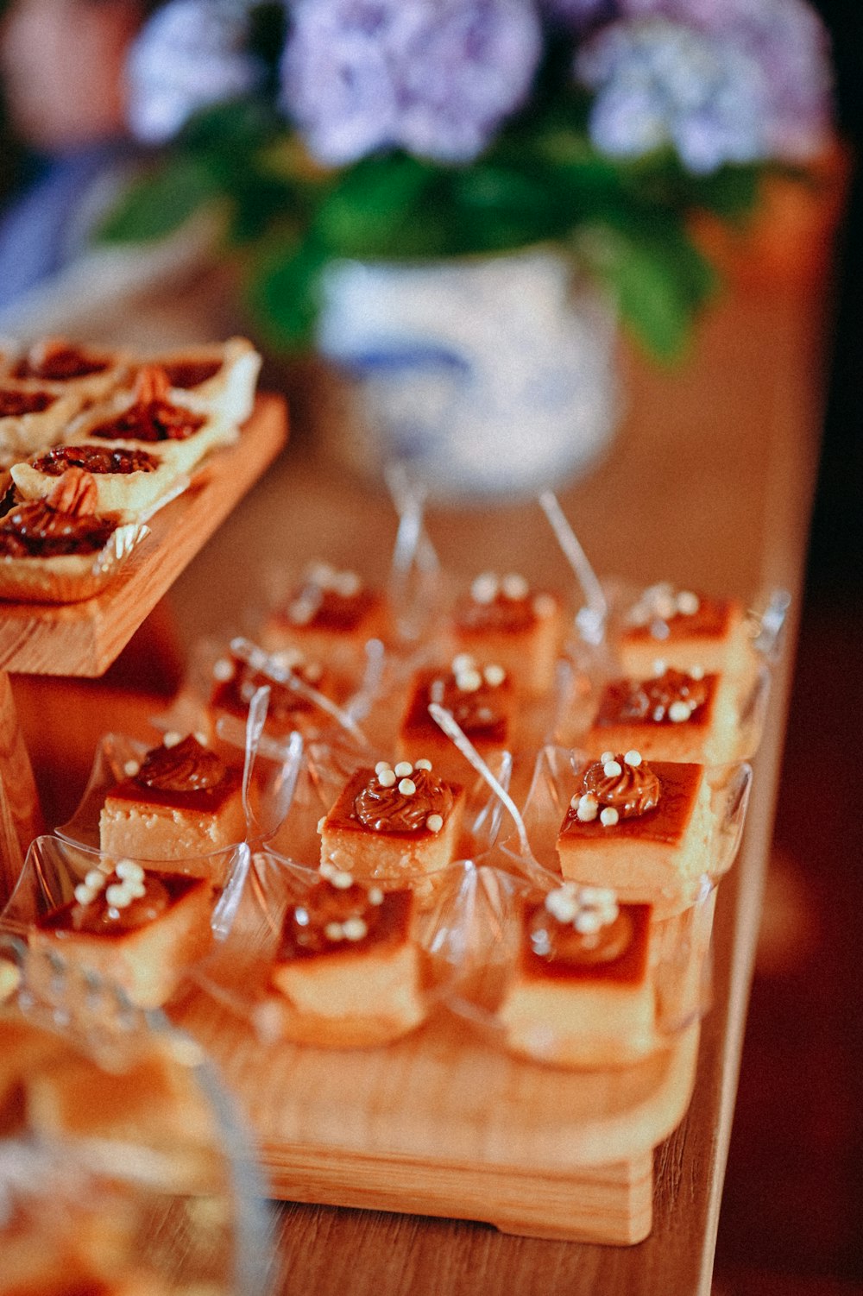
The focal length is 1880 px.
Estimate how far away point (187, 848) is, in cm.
61.7
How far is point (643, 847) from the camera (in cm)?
58.2
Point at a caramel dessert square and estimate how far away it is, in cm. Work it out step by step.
Pixel: (131, 928)
Edges: (30, 929), (209, 927)
Apparent size = sqrt((209 - 30)^2 + (929 - 927)^2) = 179 px
True size ≈ 5.3 cm
Distance = focal length * true size / apparent size = 1880 * 5.3 / 179 = 55.7 cm
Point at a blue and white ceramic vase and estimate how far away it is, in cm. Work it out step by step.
Pixel: (473, 371)
Edges: (318, 340), (618, 399)
Apparent size = sqrt((618 - 318)^2 + (399 - 340)^2) = 306 px
True size ≈ 15.1 cm
Distance = focal length * true size / apparent size = 1880 * 15.1 / 306 = 92.8 cm
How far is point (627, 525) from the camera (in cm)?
95.6
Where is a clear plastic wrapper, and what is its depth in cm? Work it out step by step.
Pixel: (571, 984)
Edges: (429, 940), (709, 997)
Apparent size = sqrt((709 - 429)^2 + (997 - 940)^2) = 286 px
True size ≈ 8.2 cm
Distance = focal length * true size / apparent size = 1880 * 8.2 / 286 = 53.9 cm
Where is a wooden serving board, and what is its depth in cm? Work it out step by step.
Pixel: (456, 1128)
Edges: (173, 1015), (651, 1155)
Apparent size = sqrt((651 - 173)^2 + (1155 - 1015)^2) = 498 px
True size ≈ 14.1 cm
Distance = focal length * true size / apparent size = 1880 * 14.1 / 498 = 53.2 cm
